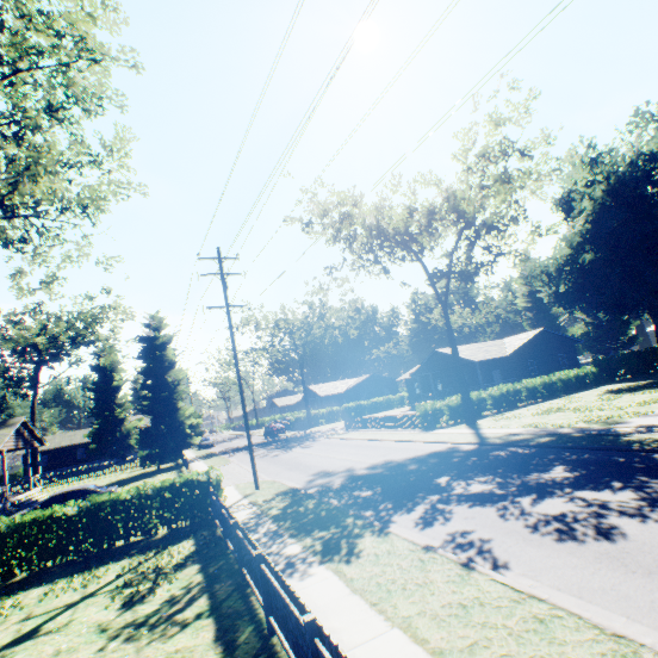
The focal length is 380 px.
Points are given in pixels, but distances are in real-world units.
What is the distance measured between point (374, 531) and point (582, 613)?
5.13m

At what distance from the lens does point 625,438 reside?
13.5m

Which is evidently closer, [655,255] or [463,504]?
[463,504]

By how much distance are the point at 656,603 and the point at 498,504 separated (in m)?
4.85

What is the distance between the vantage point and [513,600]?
212 inches

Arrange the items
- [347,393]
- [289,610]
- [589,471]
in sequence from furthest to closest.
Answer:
[347,393] → [589,471] → [289,610]

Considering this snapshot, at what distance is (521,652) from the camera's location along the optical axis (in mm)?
4350

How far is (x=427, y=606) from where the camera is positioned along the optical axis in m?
5.67

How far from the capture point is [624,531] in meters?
6.98

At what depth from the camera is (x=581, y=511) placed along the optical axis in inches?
323

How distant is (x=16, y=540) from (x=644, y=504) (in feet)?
56.1

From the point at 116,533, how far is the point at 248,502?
4705mm

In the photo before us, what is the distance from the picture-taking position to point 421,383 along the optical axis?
53.7m

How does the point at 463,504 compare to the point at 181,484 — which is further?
the point at 181,484

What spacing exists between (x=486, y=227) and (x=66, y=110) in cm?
2153

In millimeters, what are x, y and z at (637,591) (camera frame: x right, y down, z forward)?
(4422, 3788, 5192)

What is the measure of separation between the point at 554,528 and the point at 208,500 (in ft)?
36.8

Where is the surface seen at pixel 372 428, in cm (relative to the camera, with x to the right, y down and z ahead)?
(405, 937, 3480)

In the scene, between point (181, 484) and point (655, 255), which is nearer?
point (181, 484)

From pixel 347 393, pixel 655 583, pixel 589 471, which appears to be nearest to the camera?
pixel 655 583

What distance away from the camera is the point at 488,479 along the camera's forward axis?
12044 mm

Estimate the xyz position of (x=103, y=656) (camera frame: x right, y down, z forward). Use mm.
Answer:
(-3857, 5612, 6266)

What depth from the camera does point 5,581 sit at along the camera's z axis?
1148 cm
